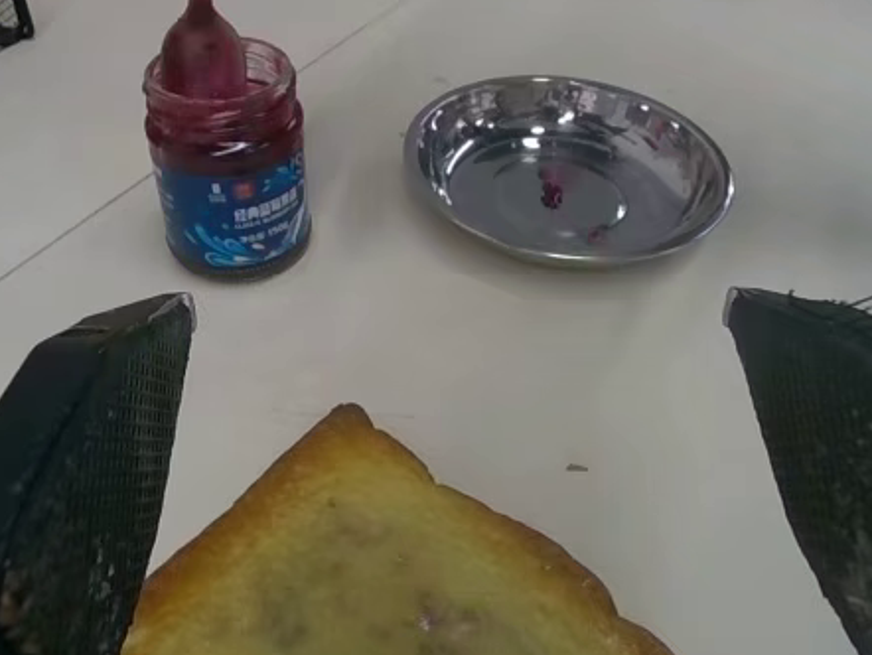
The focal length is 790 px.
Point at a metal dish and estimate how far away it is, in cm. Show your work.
Position in the image: (571, 170)
Edges: (405, 155), (733, 188)
Size in pixels = √((733 - 405)² + (188 - 155)²) = 330 px
True size ≈ 13.9 cm
Depth = focal length · true size / size in pixels = 790 · 13.9 / 330 = 33.3 cm
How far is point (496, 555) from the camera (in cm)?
20.3
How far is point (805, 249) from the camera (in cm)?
33.1
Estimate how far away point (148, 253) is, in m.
0.325
